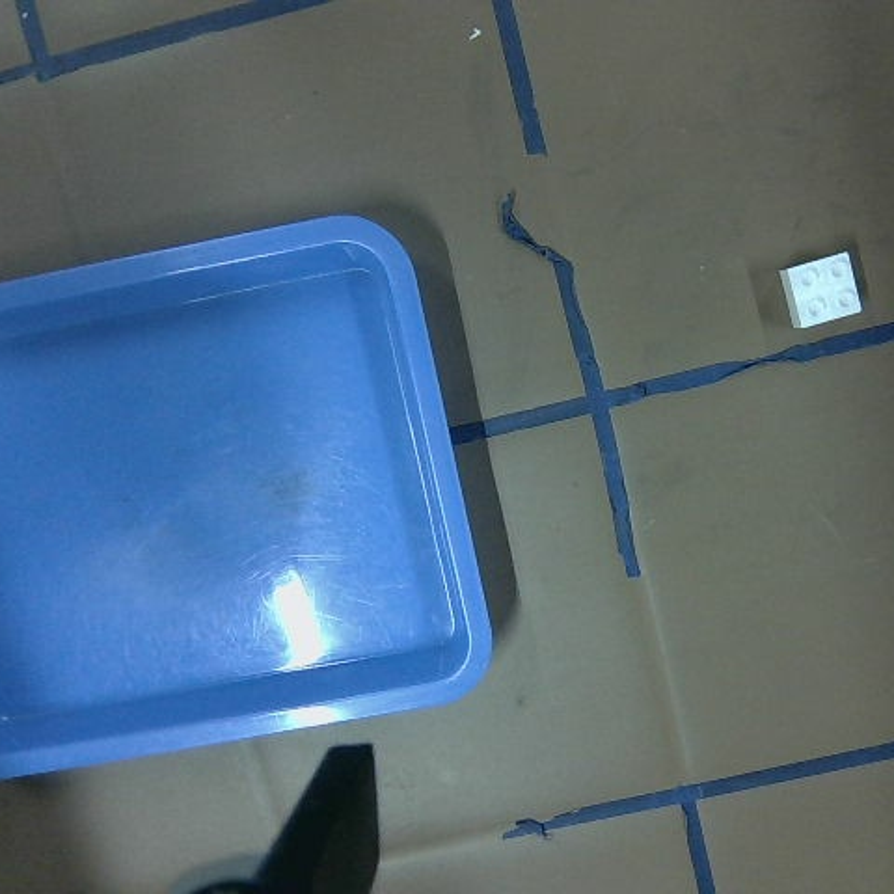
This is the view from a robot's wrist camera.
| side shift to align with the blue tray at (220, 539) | Left: 0.21 m. |
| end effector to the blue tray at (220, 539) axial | 0.33 m. |
